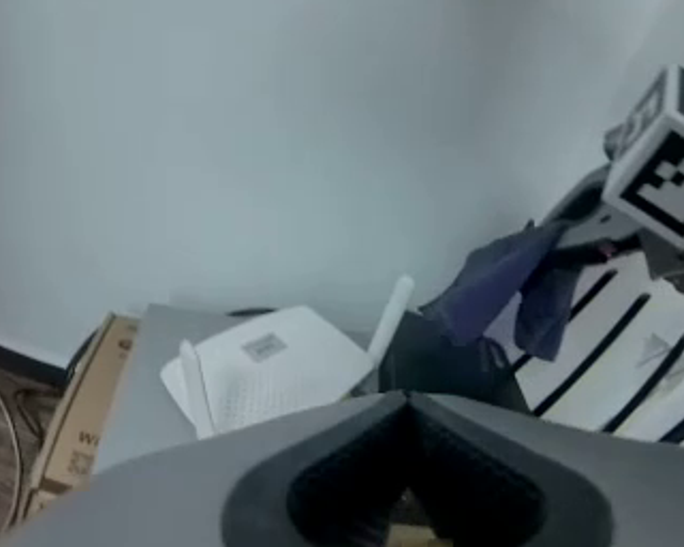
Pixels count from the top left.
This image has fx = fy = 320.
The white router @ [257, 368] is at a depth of 29.0 cm.
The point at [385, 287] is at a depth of 46.5 cm.
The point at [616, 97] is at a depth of 29.6 cm.
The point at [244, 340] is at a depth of 31.3 cm.
